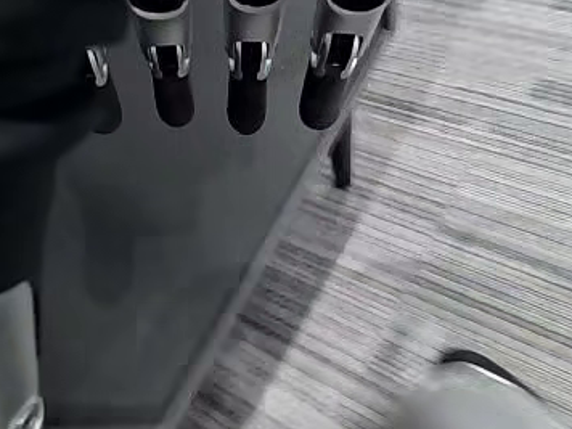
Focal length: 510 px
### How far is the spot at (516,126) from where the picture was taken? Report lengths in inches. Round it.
The spot at (516,126) is at a depth of 28 in.

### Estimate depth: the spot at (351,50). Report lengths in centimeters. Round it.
The camera sees the spot at (351,50) at a depth of 13 cm.

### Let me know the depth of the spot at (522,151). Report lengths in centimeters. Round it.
The camera sees the spot at (522,151) at a depth of 68 cm.

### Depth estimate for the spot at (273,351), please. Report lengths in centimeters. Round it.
The spot at (273,351) sits 62 cm from the camera.

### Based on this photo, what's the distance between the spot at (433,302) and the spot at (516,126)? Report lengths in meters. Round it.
From the spot at (433,302) to the spot at (516,126) it is 0.25 m.

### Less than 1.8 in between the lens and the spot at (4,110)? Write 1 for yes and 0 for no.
0

